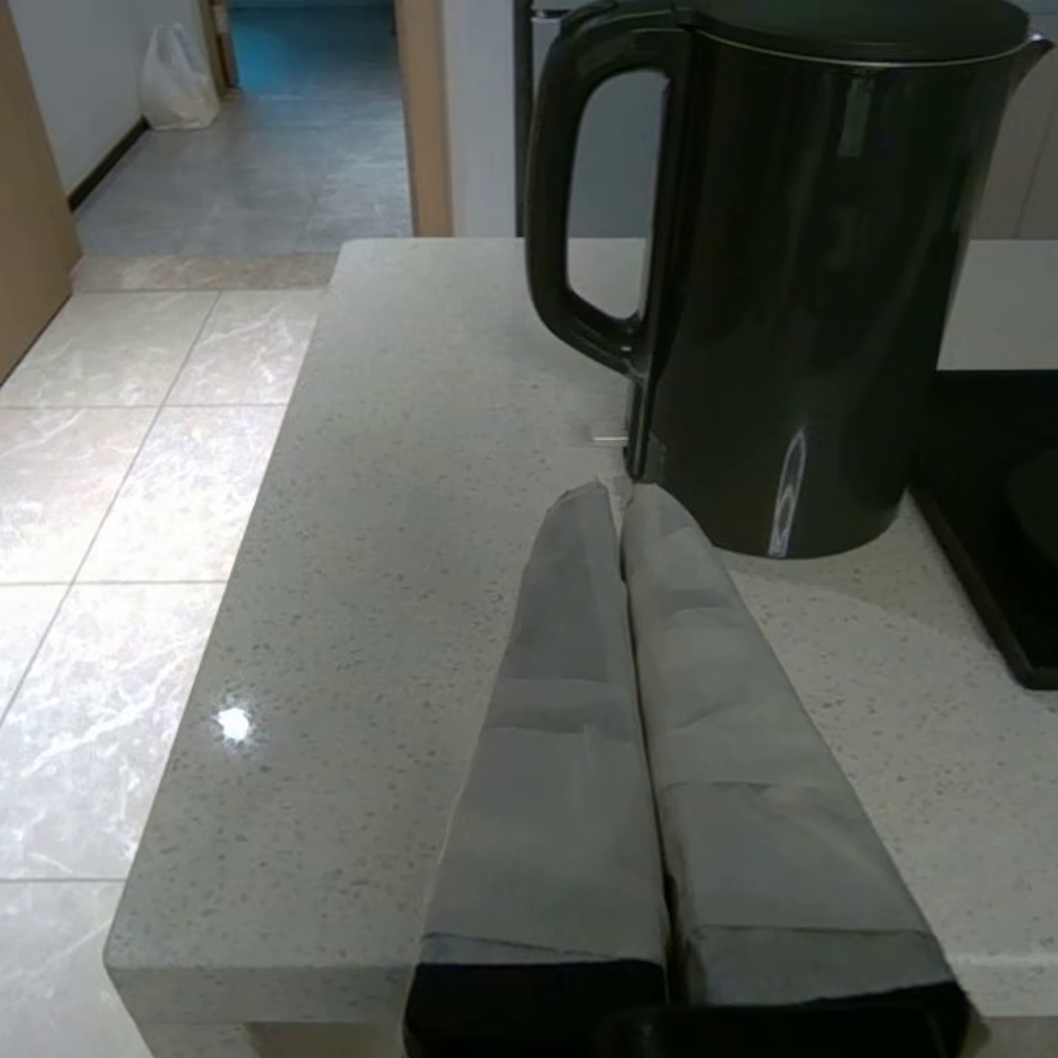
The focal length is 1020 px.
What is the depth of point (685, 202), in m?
0.415
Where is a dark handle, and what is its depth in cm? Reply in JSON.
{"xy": [587, 52], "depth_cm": 39.1}
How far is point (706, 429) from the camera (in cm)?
45.8
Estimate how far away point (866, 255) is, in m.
0.388
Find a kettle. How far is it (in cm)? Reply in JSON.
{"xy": [837, 95], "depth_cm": 35.4}
